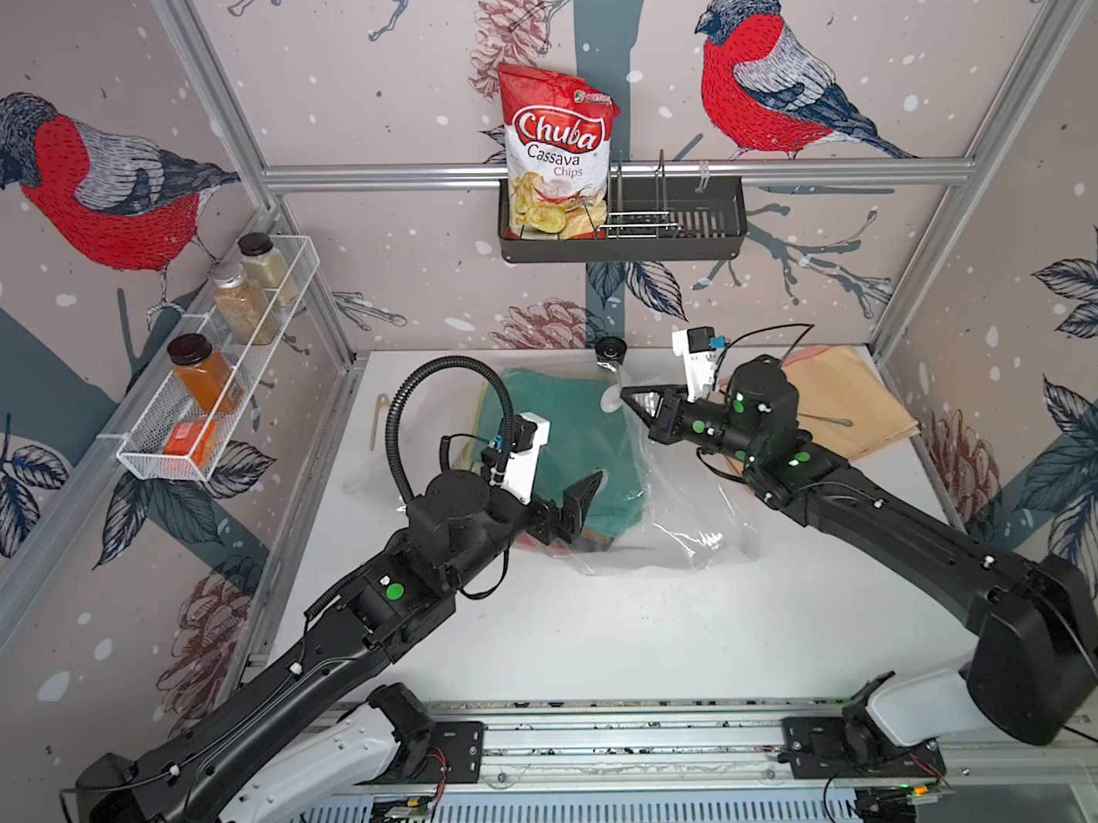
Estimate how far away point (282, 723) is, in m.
0.440
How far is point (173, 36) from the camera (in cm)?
77.5
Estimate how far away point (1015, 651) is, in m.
0.415
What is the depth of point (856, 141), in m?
0.952
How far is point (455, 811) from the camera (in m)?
0.711
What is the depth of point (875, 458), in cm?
105.9
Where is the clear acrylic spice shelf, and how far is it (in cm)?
(181, 424), 69.2 cm
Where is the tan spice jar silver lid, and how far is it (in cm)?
(241, 311), 76.7 cm
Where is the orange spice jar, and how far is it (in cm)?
(202, 371), 67.4 cm
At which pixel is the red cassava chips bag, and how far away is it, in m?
(555, 124), 0.786 m
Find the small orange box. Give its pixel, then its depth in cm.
(189, 438), 68.5 cm
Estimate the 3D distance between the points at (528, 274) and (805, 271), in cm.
57.6
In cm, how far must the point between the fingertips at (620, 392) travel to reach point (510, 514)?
24.8
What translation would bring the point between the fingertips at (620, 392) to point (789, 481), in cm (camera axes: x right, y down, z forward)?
16.7, 9.5, -16.9
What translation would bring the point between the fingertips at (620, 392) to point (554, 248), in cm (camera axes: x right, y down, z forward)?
-9.8, -23.9, 16.2
